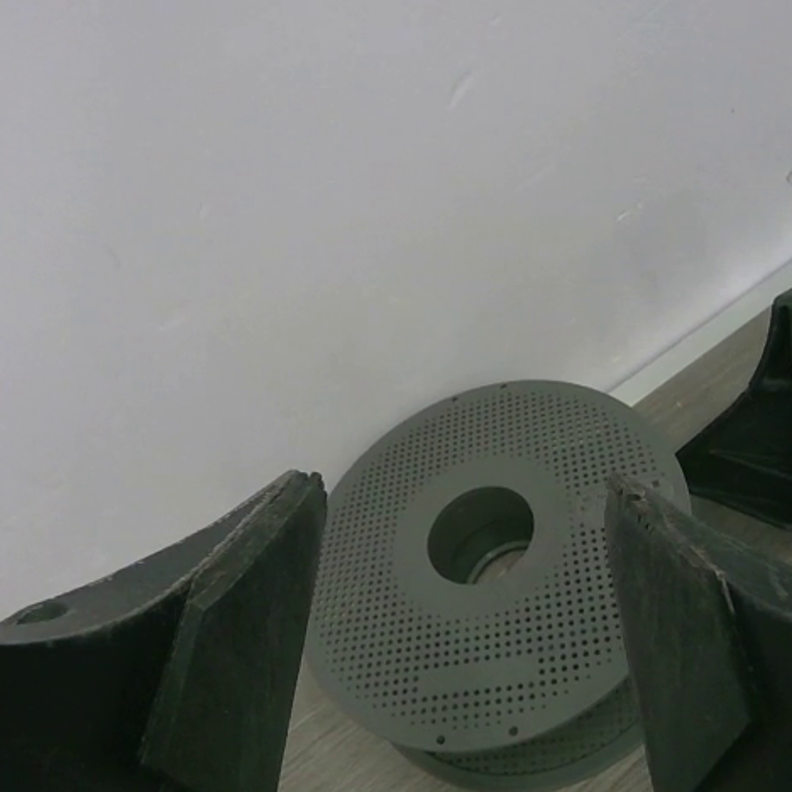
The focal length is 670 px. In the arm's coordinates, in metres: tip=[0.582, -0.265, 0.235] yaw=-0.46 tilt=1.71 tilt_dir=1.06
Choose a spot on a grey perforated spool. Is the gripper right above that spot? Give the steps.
Grey perforated spool: pixel (474, 676)
Where the gripper would land: (609, 737)
Error right in the image ~ -0.051 m
Error up in the image ~ 0.031 m
Image right, in the arm's axes = (cos(yaw), sin(yaw)) = (cos(-0.46), sin(-0.46)) = (0.896, -0.444)
Image up, in the arm's axes = (-sin(yaw), cos(yaw)) = (0.444, 0.896)
Move = error right * image right + error up * image up = -0.051 * (0.896, -0.444) + 0.031 * (0.444, 0.896) = (-0.032, 0.050) m
New position = tip + move = (0.582, -0.265) + (-0.032, 0.050) = (0.550, -0.215) m
Length of the move = sqrt((-0.032)**2 + 0.050**2) = 0.059 m
Lined up (within 0.02 m)? 0.059 >= 0.02, so no
